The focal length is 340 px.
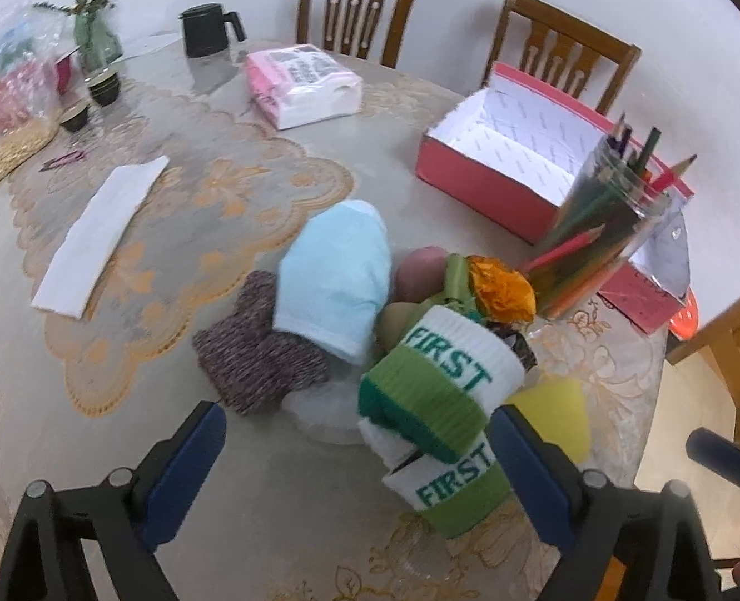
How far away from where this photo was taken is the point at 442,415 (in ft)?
0.412

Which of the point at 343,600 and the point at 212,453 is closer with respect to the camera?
the point at 212,453

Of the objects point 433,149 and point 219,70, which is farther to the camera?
point 219,70

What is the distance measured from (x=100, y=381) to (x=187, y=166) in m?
0.224

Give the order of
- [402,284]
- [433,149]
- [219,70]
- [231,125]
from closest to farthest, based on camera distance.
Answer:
[402,284], [433,149], [231,125], [219,70]

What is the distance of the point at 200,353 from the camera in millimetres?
164

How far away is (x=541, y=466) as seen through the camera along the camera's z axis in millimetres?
73

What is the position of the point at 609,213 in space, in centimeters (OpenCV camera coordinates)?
(13.3, -4.9, 15.1)

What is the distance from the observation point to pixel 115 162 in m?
0.295

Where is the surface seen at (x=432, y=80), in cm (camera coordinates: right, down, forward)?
(23.8, -80.9, 105.1)

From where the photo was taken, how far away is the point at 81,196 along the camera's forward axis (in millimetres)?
266

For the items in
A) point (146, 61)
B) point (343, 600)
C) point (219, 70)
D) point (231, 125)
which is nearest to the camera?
point (343, 600)

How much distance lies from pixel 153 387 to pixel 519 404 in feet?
0.736

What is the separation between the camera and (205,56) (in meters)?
0.475

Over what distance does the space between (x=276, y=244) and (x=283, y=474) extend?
16.2 centimetres

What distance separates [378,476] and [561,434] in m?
0.111

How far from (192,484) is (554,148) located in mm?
441

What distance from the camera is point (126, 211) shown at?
9.82 inches

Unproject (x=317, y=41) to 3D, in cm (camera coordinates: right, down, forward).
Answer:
(-16.3, -86.1, 87.9)

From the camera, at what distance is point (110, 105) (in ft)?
1.244

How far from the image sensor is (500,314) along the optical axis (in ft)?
0.619

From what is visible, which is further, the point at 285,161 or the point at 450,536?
the point at 285,161

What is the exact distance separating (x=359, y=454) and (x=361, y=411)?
5.5 cm
